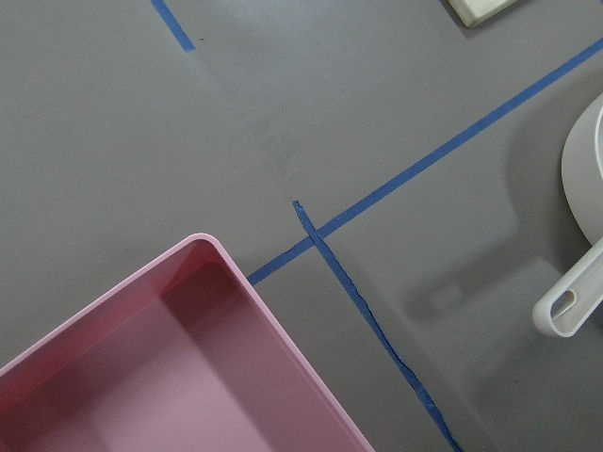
the spot at pixel column 509, row 425 camera distance: 15.5 in
lens-to-spot at pixel column 586, row 392 distance: 16.0 in
camera depth of the spot at pixel column 256, row 258: 15.2 in
depth to the spot at pixel column 50, row 351: 11.4 in
camera-to-spot at pixel column 348, row 360 distance: 15.1 in
the spot at pixel column 50, row 351 → the spot at pixel column 586, row 392 length: 17.8 in
camera-to-spot at pixel column 557, row 429 distance: 15.7 in
the spot at pixel column 486, row 393 camera range: 15.5 in
